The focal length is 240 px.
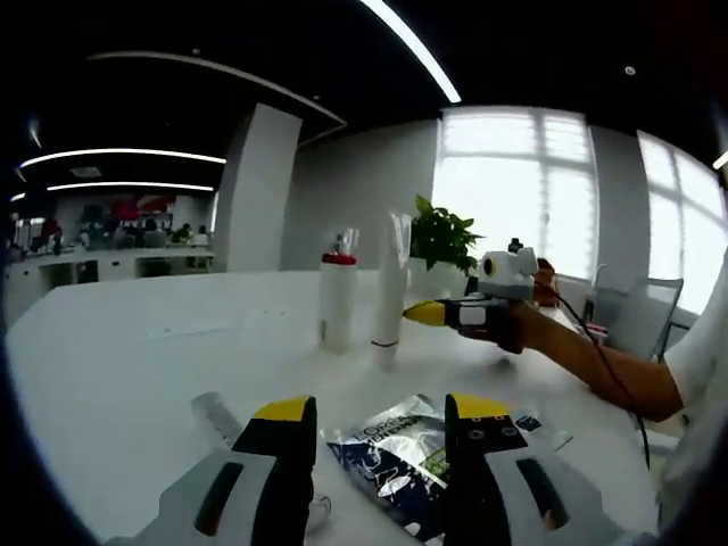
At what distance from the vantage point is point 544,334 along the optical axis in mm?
260

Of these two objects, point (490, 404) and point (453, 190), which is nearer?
point (490, 404)

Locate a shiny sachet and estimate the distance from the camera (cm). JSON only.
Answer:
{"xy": [398, 443], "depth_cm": 15.4}

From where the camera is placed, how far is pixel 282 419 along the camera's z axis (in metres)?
0.08

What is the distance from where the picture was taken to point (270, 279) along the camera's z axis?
2.706 ft

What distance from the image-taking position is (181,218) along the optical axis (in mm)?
3338

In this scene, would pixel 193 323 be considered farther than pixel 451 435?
Yes

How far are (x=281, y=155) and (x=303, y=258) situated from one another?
1512mm

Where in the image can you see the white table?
(137,353)

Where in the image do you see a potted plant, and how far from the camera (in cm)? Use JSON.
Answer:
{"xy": [444, 233], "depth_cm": 85.8}

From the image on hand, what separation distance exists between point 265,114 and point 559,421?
331.0cm

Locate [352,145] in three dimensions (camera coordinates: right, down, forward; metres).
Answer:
(-0.305, -1.905, 2.832)

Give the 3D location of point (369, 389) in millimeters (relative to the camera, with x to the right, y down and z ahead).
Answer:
(-6, 107, 235)

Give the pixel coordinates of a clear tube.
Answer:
(215,411)

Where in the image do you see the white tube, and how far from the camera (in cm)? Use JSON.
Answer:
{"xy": [390, 289], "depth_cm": 25.8}

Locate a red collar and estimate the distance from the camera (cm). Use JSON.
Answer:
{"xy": [339, 259], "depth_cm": 29.7}

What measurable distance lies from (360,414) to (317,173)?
3576mm

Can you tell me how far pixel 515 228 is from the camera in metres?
1.86

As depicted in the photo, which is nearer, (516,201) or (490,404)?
(490,404)

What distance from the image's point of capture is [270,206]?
98.74 inches

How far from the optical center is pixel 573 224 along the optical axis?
5.054 ft

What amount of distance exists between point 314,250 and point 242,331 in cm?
303.3

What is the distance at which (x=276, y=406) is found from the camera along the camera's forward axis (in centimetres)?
8.9
